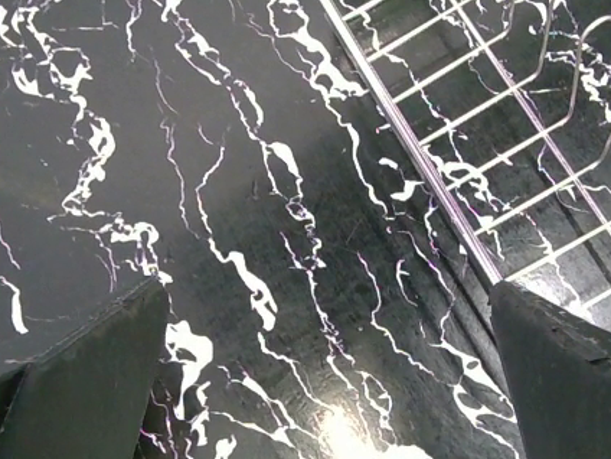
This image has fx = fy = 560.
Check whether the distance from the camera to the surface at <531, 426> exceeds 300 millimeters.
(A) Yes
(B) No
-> (B)
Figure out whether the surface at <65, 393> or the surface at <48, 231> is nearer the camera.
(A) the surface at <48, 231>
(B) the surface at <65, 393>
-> (B)
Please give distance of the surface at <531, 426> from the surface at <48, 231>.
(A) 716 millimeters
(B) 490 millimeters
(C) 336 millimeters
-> (C)
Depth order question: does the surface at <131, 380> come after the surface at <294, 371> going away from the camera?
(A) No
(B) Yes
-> (A)
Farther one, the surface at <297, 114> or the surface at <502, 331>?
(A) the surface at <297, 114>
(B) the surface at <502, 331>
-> (A)
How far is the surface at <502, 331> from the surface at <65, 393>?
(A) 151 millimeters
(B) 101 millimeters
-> (B)
